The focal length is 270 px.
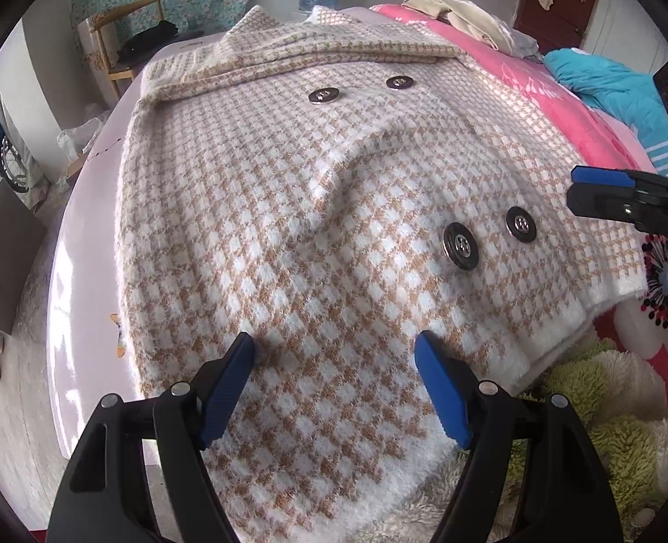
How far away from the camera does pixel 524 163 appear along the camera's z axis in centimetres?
18.3

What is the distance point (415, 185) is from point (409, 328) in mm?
84

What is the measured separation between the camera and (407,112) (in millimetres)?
177

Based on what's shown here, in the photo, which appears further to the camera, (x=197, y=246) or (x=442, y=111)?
(x=442, y=111)

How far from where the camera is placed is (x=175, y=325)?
0.11 m

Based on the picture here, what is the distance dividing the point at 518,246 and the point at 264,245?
0.15 meters

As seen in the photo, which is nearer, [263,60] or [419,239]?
[419,239]

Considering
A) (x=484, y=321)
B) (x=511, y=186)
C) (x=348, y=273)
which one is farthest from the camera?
(x=511, y=186)

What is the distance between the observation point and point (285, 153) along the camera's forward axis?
0.544 ft

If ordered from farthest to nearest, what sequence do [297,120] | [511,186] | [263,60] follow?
[263,60] → [297,120] → [511,186]

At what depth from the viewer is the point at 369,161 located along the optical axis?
0.16 meters

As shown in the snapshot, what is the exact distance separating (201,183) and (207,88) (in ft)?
0.51

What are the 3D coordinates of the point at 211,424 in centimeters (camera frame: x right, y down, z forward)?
(-3.7, 4.6, 6.6)

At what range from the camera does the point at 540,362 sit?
116 millimetres

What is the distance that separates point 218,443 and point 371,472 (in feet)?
0.22

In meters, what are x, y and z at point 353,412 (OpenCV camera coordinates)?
(0.009, 0.061, 0.106)

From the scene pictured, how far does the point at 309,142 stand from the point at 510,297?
162mm

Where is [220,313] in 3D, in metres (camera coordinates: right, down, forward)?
(-0.055, 0.021, 0.122)

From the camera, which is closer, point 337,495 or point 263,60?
point 337,495

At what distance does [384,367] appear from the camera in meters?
0.12

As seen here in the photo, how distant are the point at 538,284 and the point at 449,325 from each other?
8.4cm

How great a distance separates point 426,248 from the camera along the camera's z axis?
0.13 metres

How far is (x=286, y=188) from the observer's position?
15.0 cm
